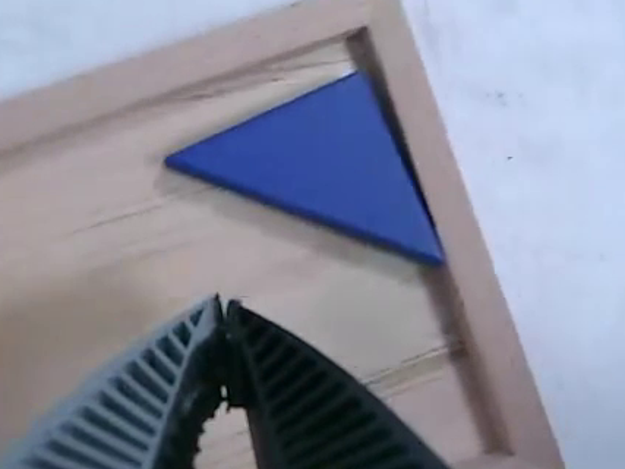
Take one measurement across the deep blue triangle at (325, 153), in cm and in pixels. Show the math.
Actual size ≈ 3.5 cm
Endpoints: (301, 217), (357, 70)
Apparent size = √((357 - 301)² + (217 - 70)²) = 157 px
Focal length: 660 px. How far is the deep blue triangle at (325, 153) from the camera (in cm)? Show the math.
Distance = focal length · actual size / apparent size = 660 · 3.5 / 157 = 14.7 cm
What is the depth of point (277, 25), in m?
0.145
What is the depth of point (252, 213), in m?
0.148
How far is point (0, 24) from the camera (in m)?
0.147
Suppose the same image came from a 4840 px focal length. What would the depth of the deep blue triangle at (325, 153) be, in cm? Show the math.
Distance = focal length · actual size / apparent size = 4840 · 3.5 / 157 = 107.9 cm
